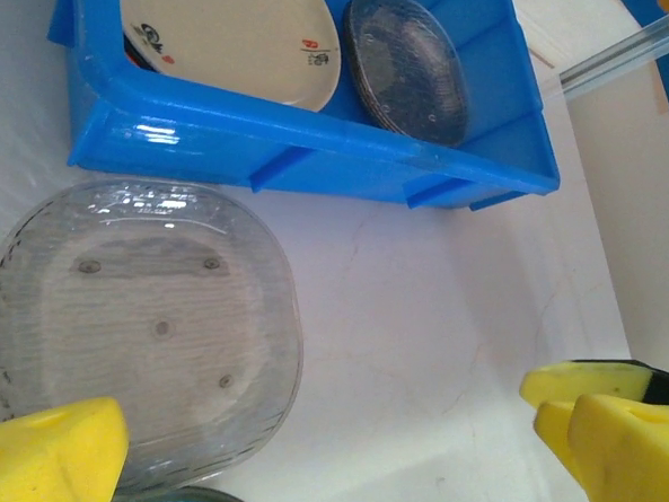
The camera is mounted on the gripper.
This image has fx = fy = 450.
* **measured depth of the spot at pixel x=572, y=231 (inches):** 24.8
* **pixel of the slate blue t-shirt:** not in the image
